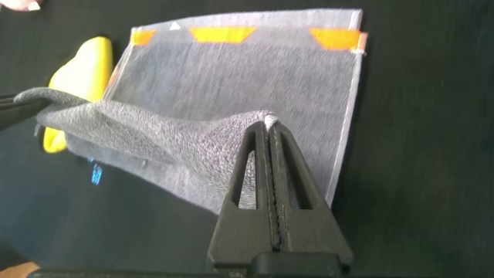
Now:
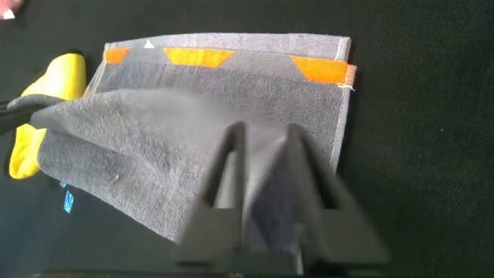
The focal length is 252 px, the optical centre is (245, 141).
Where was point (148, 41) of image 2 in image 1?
[174, 23]
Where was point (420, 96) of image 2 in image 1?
[423, 56]
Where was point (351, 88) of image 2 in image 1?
[363, 52]
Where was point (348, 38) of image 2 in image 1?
[360, 10]
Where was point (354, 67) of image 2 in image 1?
[366, 34]
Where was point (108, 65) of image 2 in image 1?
[135, 47]
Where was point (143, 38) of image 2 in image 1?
[169, 21]
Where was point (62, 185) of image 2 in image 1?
[90, 160]
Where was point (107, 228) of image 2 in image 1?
[136, 193]
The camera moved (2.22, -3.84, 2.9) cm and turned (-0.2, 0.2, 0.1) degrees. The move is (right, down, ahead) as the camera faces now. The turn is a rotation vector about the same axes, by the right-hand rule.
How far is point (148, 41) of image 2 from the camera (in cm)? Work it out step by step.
In image 1: (174, 23)
Lens distortion: small
Corrected for the turn = (174, 23) rotated by (0.2, -0.2, -0.1) degrees = (173, 22)
Parallax in x = 173 − 148 = 25 px
Pixels from centre = 173 − 245 = -72 px
Depth = (focal length × move right − pixels from centre × move ahead) ÷ parallax = (252 × 2.22 − (-72) × 2.9) ÷ 25 = (559.44 − (-208.8)) ÷ 25 = 768.24 ÷ 25 = 30.7 cm
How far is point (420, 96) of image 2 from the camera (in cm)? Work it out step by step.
In image 1: (423, 56)
Lens distortion: small
Corrected for the turn = (423, 56) rotated by (0.2, -0.2, -0.1) degrees = (422, 55)
Parallax in y = 55 − 96 = -41 px
Pixels from centre = 55 − 141 = -86 px
Depth = (focal length × move down − pixels from centre × move ahead) ÷ parallax = (252 × (-3.84) − (-86) × 2.9) ÷ (-41) = (-967.68 − (-249.4)) ÷ (-41) = -718.28 ÷ (-41) = 17.5 cm
